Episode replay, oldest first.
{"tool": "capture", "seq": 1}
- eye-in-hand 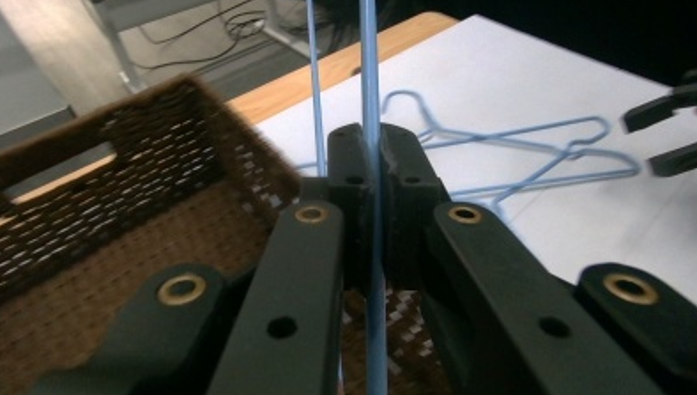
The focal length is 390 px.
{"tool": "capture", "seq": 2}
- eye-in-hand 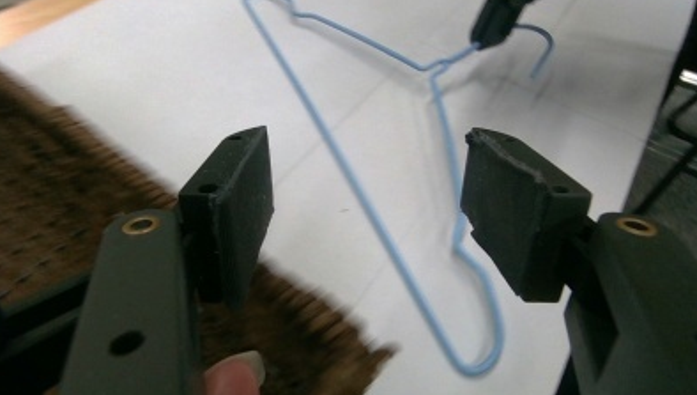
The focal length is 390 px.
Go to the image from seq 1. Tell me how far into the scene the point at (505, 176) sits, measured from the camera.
Around 0.420 m.
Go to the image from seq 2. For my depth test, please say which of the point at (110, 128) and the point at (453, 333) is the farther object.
The point at (110, 128) is the more distant one.
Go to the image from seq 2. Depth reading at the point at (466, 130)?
Close to 0.299 m.
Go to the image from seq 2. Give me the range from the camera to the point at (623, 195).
The depth is 0.270 m.
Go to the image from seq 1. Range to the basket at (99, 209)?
The depth is 0.353 m.
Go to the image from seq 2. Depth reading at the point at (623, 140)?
About 0.299 m from the camera.
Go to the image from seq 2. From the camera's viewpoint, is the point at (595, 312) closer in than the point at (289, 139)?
Yes
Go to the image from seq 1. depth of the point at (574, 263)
I'd say 0.348 m.
